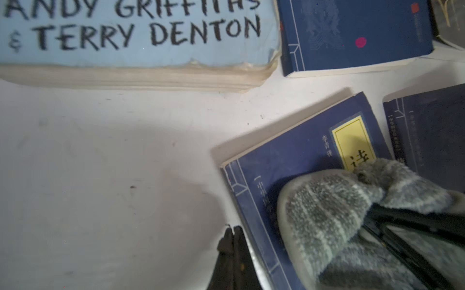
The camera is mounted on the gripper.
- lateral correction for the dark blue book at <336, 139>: right by 82 mm
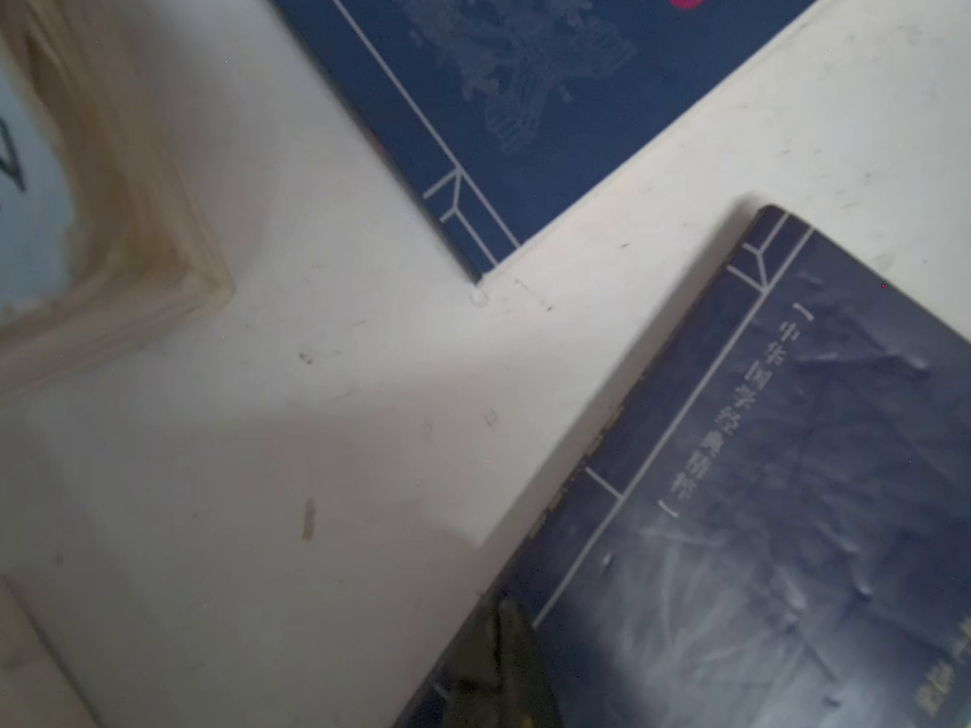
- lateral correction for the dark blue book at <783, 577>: right by 57 mm
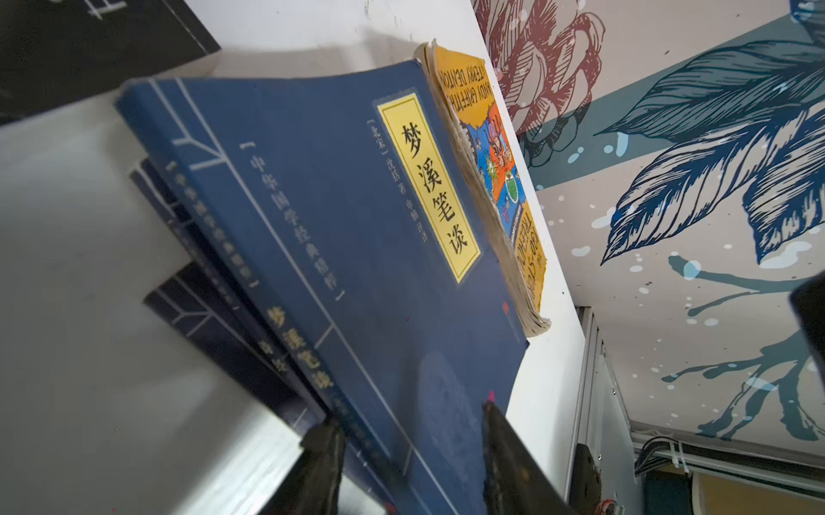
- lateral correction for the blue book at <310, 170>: left by 34 mm
